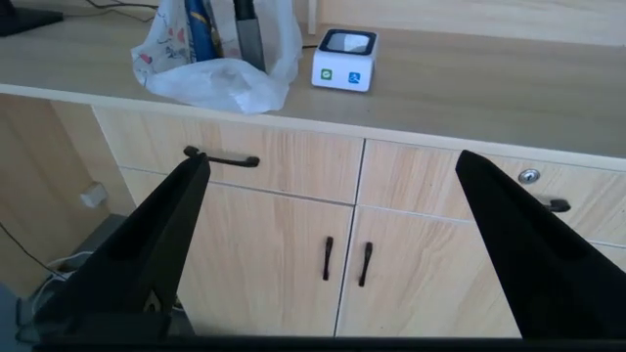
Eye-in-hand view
Query: Along the viewing direction, how far away is the spot at column 52, row 254? Tell me briefly.
Result: Roughly 128.8 centimeters.
Query: Along the viewing direction, how far away is the spot at column 452, row 30? Tell me briefly.
Result: Roughly 73.5 centimeters.
Query: Along the viewing direction, how far away is the spot at column 575, row 15? Tell me briefly.
Result: Roughly 67.8 centimeters.
Query: Along the viewing direction, how far away is the spot at column 19, row 123? Tell me briefly.
Result: Roughly 108.7 centimeters.
Query: Along the viewing direction, how far away is the spot at column 279, row 126? Tell me briefly.
Result: Roughly 42.8 centimeters.
Query: Along the viewing direction, how far away is the spot at column 312, row 158? Tell me briefly.
Result: Roughly 45.6 centimeters.
Query: camera to the spot at column 194, row 262 distance pls
Answer in a sentence.
Result: It's roughly 71.3 centimeters from the lens.
Query: How far is the spot at column 19, row 123 from the spot at column 575, row 15? Tell me briefly.
Result: 162.3 centimeters or so.
